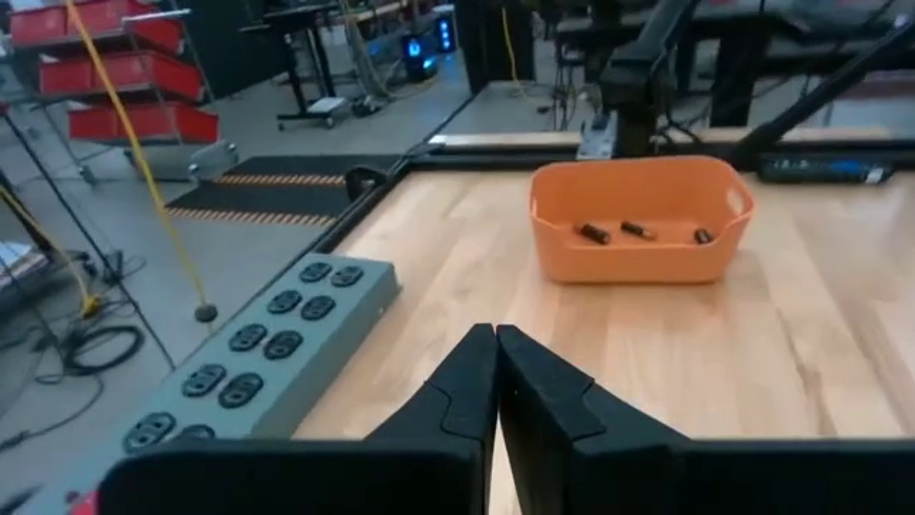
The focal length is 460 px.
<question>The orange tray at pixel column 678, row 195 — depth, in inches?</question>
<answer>19.9 inches</answer>
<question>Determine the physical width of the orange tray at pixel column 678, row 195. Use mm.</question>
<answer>183 millimetres</answer>
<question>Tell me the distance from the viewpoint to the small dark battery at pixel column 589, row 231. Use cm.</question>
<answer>52.5 centimetres</answer>
